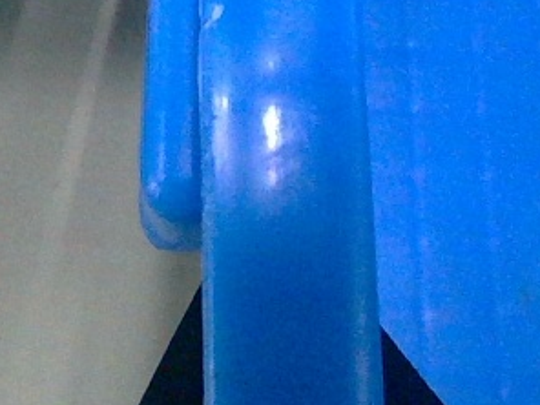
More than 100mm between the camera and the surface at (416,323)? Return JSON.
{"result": true}
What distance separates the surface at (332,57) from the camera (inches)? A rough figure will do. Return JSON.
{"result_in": 3}
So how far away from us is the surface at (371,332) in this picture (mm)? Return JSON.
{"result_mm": 67}
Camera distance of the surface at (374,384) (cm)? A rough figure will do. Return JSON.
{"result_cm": 7}
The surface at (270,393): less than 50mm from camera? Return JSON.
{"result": false}
